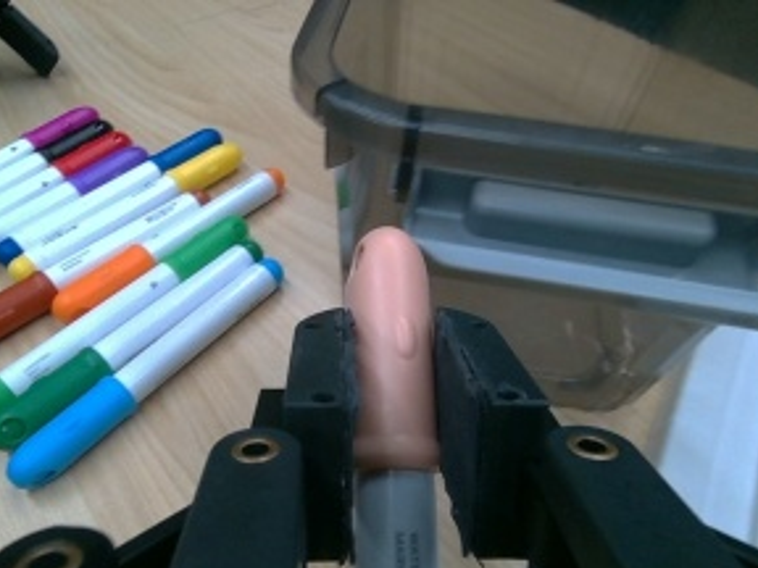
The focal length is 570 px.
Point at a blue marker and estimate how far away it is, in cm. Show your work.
Location: (75, 429)
Opposite edges: (13, 482), (277, 265)
Size in pixels = sqrt((277 - 13)**2 + (482 - 265)**2) = 342 px
True size ~ 13.3 cm
Distance = focal length * true size / size in pixels = 570 * 13.3 / 342 = 22.2 cm
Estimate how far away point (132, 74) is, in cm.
39.6
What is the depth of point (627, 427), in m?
0.228
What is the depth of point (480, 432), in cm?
7.2
